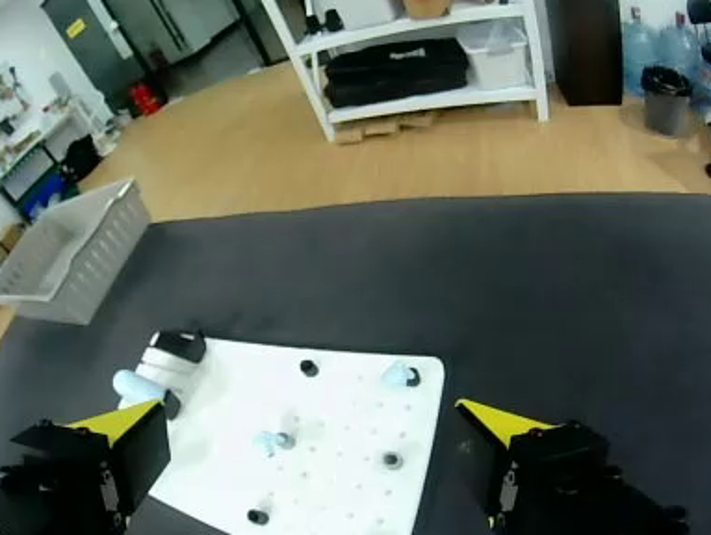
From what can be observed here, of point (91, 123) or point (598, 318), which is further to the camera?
point (91, 123)

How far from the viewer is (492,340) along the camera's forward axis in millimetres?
275

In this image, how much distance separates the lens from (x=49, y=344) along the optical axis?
45.2 cm

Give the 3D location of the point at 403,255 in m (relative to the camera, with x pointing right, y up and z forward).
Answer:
(0.044, 0.011, 0.360)

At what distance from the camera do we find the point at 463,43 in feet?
5.426

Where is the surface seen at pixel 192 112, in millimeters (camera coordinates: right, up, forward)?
(-1563, 1521, 3381)

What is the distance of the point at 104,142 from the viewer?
3588 millimetres

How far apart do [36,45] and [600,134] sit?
16.773 ft

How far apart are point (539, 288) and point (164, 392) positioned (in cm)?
31.6

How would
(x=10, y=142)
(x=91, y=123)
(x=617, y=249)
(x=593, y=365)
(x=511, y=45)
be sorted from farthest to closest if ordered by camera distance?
(x=91, y=123), (x=10, y=142), (x=511, y=45), (x=617, y=249), (x=593, y=365)

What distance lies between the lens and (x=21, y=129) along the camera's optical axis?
2.718 metres

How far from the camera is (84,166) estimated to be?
3.367 m

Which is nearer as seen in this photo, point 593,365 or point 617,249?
point 593,365

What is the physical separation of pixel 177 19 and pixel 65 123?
1706 millimetres

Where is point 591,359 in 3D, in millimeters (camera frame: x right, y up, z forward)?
(168, -64, 237)

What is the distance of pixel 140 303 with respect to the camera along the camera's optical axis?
0.438 meters

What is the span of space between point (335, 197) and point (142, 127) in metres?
3.344

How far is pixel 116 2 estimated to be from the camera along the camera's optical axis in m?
2.803

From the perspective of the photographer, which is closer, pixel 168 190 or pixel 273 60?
pixel 168 190

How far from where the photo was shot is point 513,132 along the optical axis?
5.393ft

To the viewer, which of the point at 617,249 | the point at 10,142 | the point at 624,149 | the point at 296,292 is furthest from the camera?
the point at 10,142

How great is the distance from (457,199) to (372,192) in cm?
130.9

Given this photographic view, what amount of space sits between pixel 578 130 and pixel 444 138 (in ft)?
2.140
